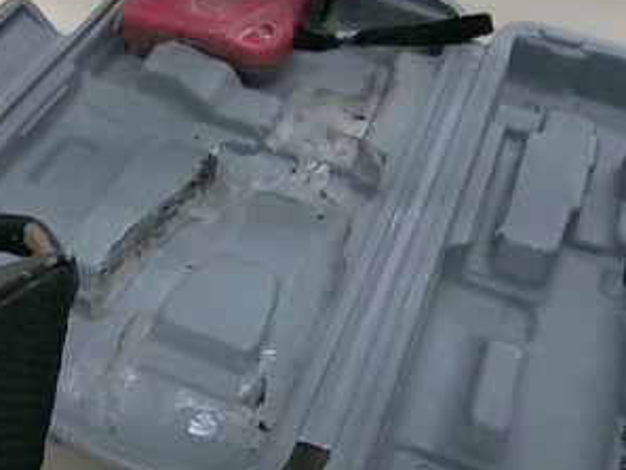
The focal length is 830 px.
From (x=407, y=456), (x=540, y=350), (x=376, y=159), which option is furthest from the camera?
(x=376, y=159)

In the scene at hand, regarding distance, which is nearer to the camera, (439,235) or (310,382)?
(310,382)

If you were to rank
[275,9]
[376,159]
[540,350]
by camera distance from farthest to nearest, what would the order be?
[275,9] → [376,159] → [540,350]

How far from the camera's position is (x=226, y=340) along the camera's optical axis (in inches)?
8.30

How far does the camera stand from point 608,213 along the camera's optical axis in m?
0.25

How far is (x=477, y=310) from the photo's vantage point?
220mm

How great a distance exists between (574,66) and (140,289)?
168mm

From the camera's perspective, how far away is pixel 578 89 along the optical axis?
11.30 inches

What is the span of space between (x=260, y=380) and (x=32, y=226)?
0.07 meters

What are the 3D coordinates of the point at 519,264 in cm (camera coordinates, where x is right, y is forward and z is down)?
(5.6, 22.8, 0.8)

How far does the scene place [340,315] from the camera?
209mm

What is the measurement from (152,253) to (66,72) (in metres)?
0.07

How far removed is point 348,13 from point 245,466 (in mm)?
178

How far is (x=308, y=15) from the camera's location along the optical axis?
28.5 cm

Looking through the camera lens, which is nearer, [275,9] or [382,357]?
[382,357]

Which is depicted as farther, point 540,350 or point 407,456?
point 540,350

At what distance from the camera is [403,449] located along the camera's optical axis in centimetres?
19.2

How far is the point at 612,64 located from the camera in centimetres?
28.3

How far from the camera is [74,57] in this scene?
26.5 centimetres

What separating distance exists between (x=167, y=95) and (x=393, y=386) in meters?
0.12

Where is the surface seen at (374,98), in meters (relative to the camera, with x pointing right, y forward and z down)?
(0.020, 0.278, -0.046)

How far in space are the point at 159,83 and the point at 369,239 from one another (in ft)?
0.30

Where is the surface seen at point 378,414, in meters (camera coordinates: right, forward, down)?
(0.015, 0.190, 0.041)
